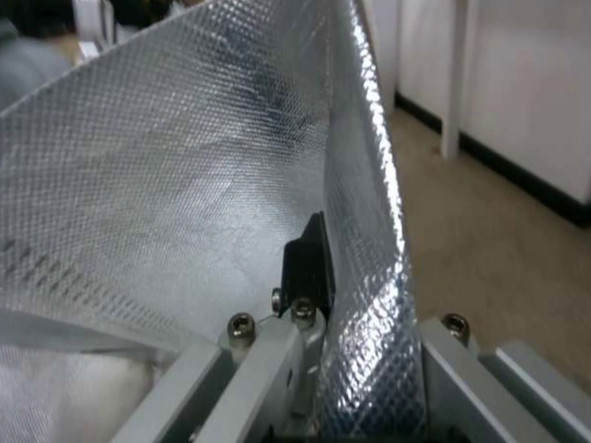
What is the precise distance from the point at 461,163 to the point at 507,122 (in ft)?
0.573

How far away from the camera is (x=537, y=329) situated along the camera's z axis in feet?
2.024

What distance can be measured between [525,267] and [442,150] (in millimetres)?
503

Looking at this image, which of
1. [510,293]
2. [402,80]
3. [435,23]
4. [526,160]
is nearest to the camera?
[510,293]

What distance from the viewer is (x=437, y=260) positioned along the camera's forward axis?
0.788 metres

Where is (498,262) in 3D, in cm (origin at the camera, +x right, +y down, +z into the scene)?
(49.9, 7.6, 75.2)

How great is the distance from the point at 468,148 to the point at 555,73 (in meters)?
0.345

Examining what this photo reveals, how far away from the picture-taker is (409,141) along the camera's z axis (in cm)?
125.4

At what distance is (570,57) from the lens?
742 millimetres

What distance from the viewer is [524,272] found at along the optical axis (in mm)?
718

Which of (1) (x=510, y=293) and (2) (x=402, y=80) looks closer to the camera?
(1) (x=510, y=293)

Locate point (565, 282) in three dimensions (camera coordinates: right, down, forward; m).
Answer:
(0.609, 0.103, 0.684)

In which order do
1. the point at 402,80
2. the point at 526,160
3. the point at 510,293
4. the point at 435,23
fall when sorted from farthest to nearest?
the point at 402,80 > the point at 435,23 > the point at 526,160 > the point at 510,293

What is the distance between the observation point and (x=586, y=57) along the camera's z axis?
2.333 feet

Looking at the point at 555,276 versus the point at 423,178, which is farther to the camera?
the point at 423,178

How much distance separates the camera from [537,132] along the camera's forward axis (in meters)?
0.860

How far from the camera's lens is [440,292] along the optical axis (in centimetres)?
71.5

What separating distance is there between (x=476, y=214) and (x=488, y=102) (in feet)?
1.036

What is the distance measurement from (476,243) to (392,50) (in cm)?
88.0

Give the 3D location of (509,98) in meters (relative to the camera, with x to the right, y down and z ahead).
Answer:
(0.649, -0.279, 0.921)

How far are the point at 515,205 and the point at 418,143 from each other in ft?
1.393

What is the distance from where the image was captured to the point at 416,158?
1.158 meters

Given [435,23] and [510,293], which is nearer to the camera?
[510,293]
